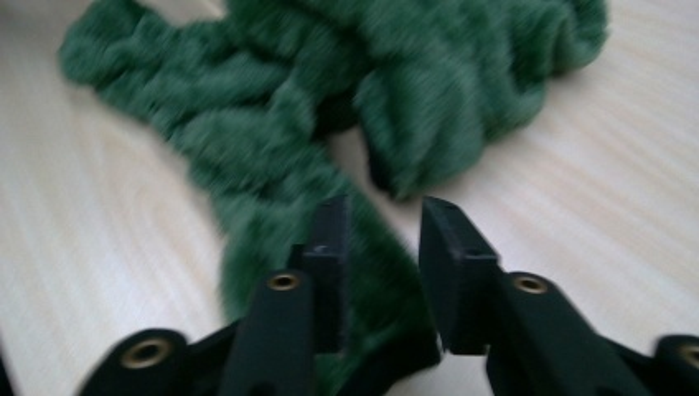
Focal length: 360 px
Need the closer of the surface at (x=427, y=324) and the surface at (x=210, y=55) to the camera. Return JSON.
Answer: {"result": "surface at (x=427, y=324)"}
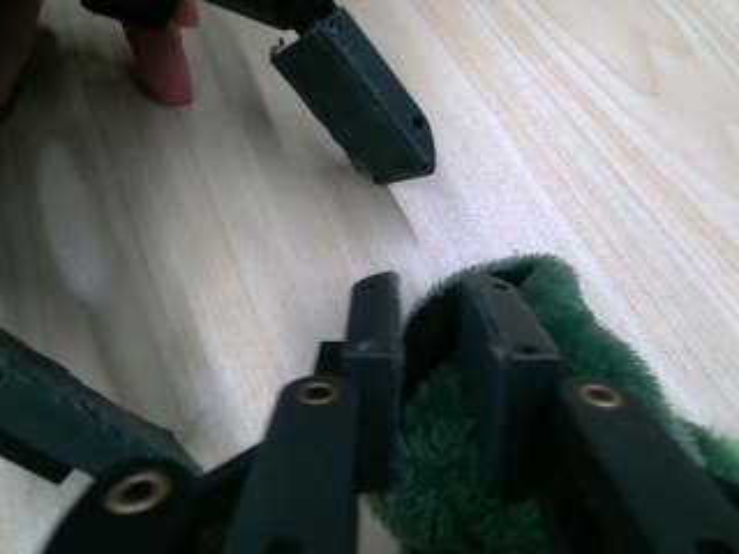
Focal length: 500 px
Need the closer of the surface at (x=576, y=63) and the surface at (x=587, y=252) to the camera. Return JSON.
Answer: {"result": "surface at (x=587, y=252)"}
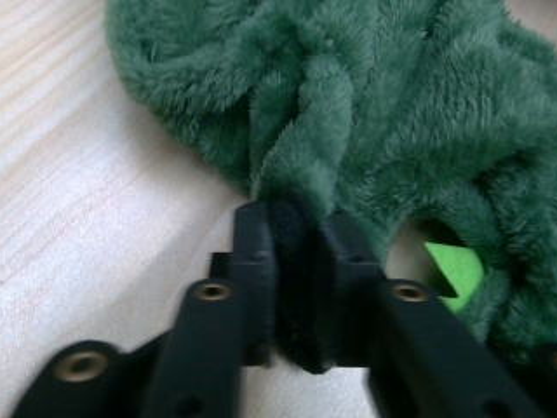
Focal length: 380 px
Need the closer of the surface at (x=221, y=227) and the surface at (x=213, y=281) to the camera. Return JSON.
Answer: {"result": "surface at (x=213, y=281)"}
